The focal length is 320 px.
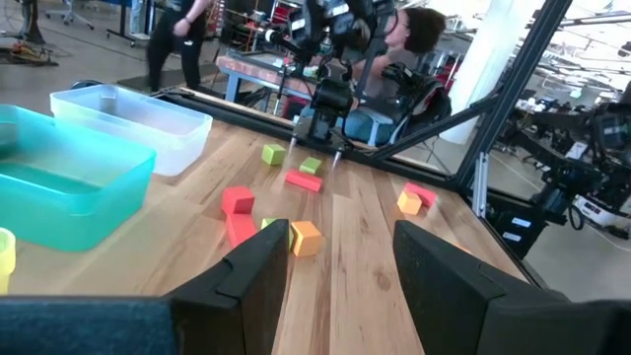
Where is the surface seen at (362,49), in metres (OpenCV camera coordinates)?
(0.081, -0.236, 0.576)

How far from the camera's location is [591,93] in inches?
128.64

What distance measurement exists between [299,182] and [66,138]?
0.321 m

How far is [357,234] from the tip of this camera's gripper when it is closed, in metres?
0.360

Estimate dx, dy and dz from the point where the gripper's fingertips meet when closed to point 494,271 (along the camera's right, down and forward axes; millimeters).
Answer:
(29, 1, -39)

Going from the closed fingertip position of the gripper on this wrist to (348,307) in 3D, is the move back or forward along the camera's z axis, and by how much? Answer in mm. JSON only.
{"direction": "forward", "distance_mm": 211}

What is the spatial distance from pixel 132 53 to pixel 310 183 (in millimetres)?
4971

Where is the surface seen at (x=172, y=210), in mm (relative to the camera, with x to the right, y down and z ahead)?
(-175, 36, 382)

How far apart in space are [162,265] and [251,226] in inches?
4.21

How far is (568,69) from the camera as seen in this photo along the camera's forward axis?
11.104 feet

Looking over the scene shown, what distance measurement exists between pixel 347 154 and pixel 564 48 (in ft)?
14.022

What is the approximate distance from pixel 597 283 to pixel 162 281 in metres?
3.127

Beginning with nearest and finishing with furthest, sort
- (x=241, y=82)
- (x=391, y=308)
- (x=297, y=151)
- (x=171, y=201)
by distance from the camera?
(x=391, y=308), (x=171, y=201), (x=297, y=151), (x=241, y=82)

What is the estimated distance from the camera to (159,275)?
28.8cm

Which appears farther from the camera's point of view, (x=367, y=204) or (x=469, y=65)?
(x=469, y=65)

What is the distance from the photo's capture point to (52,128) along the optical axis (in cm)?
35.6

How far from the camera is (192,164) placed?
1.656 ft

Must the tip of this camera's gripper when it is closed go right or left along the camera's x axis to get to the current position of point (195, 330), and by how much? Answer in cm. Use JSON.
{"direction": "left", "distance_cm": 2.5}

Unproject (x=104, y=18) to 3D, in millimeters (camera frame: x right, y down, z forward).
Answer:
(-3106, -2357, 4590)

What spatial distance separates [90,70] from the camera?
128.96 inches

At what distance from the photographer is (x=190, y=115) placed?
52.8cm

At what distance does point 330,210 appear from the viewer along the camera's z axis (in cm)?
50.1

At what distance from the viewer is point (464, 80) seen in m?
3.786

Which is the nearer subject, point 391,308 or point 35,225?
point 35,225

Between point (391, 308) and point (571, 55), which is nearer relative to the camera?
point (391, 308)

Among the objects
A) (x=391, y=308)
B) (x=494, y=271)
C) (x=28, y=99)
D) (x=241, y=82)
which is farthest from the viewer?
(x=28, y=99)

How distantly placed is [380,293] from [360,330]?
68 mm
